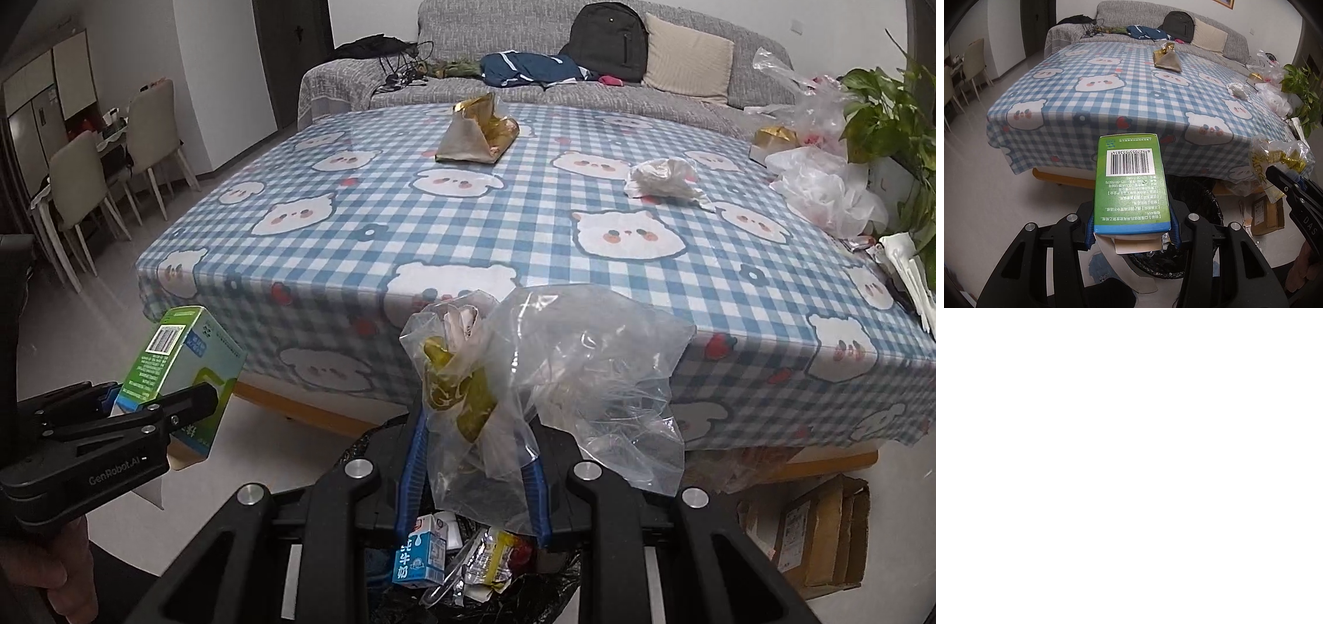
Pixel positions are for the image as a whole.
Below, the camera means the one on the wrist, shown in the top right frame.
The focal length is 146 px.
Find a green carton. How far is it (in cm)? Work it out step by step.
Pixel: (1130, 182)
Edge pixels: (1095, 185), (1165, 183)
Size in the image = √((1165 − 1095)² + (185 − 183)²) = 70 px
True size ≈ 4.6 cm
Distance from the camera = focal length × true size ÷ size in the image = 146 × 4.6 ÷ 70 = 9.6 cm
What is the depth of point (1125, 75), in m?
0.30
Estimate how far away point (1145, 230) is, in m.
0.08
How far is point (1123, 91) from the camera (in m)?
0.25
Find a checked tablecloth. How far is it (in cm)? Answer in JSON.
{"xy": [1110, 99], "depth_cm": 23.3}
